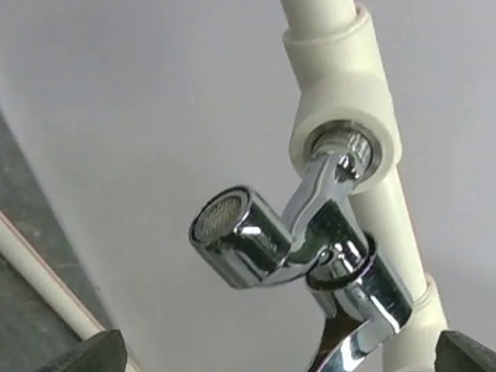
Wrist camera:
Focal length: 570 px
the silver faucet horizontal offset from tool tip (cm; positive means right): -0.6
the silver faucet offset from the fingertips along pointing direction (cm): 1.8
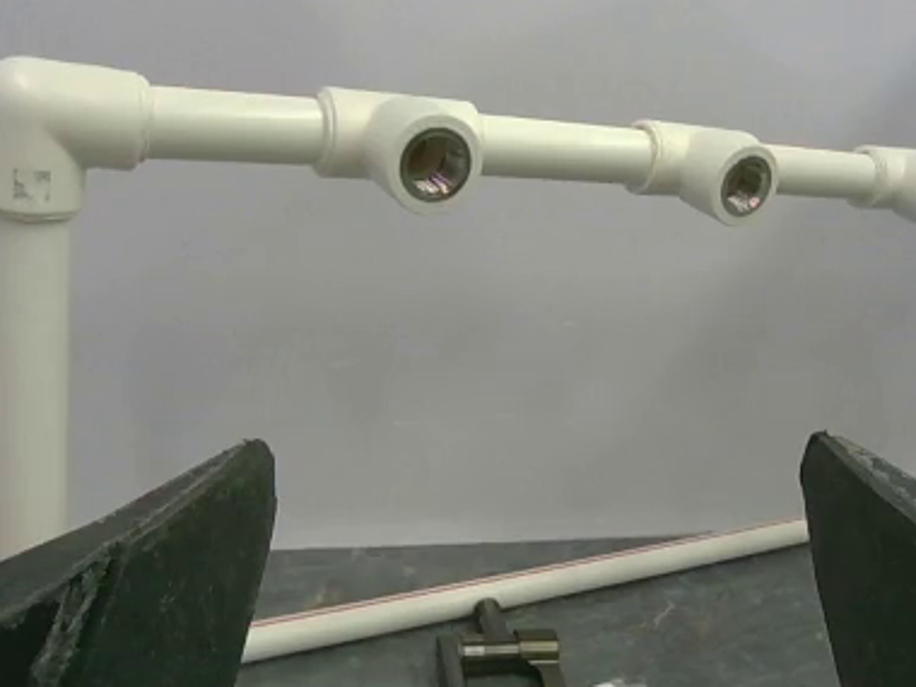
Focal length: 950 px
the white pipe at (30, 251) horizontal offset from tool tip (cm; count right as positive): -16.8
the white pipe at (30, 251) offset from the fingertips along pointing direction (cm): 13.9
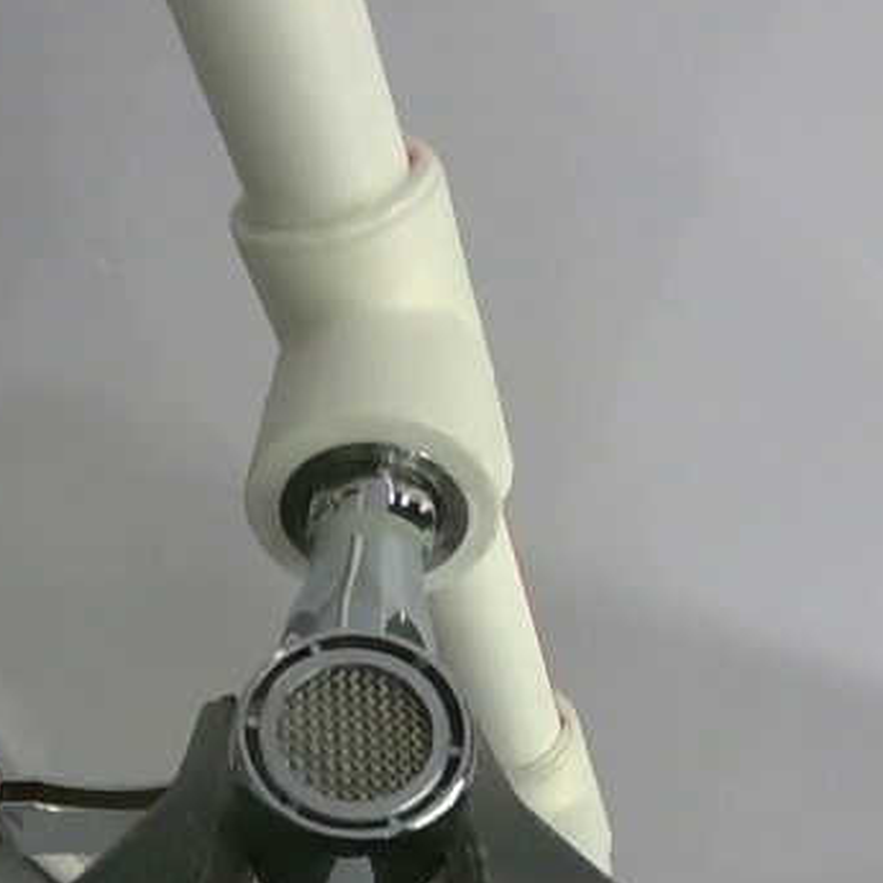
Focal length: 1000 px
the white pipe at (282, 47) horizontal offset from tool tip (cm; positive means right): -0.8
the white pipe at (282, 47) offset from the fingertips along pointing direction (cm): 5.2
